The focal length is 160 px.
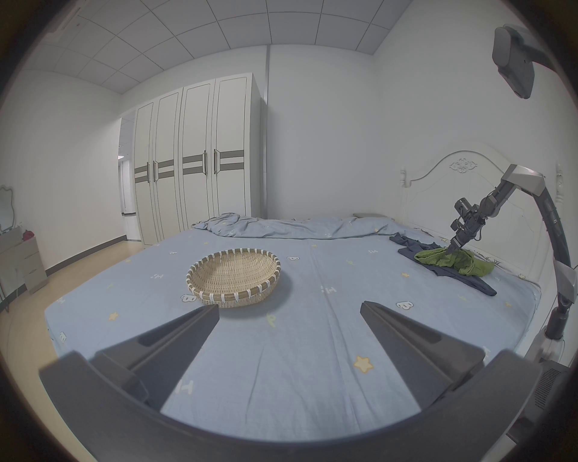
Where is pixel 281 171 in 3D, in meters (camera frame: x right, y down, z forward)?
(-0.102, -0.722, 1.844)

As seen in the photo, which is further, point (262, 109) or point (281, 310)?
point (262, 109)

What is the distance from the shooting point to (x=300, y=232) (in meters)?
0.970

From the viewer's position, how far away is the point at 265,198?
6.283ft

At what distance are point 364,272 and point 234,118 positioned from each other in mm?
1606

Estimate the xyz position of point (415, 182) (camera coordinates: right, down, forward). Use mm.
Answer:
(1143, -430, 1141)

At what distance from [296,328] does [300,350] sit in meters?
0.056

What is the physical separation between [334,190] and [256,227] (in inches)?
49.63

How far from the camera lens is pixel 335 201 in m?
1.926

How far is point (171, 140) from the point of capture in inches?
49.81

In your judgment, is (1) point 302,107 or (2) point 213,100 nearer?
(2) point 213,100

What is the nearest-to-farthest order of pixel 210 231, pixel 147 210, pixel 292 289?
pixel 292 289, pixel 210 231, pixel 147 210

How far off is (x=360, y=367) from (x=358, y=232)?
2.859 feet

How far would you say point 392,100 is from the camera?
1.262 metres

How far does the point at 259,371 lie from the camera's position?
0.207 meters

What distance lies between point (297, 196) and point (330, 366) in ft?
6.000

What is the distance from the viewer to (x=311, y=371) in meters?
0.210

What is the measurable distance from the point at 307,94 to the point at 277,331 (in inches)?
91.56

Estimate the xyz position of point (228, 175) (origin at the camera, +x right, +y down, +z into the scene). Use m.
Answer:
(-0.580, -0.518, 1.378)

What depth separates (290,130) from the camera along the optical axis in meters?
1.714

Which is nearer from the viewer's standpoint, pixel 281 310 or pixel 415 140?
pixel 281 310

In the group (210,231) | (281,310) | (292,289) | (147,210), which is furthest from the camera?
(147,210)

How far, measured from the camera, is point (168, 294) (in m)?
0.381
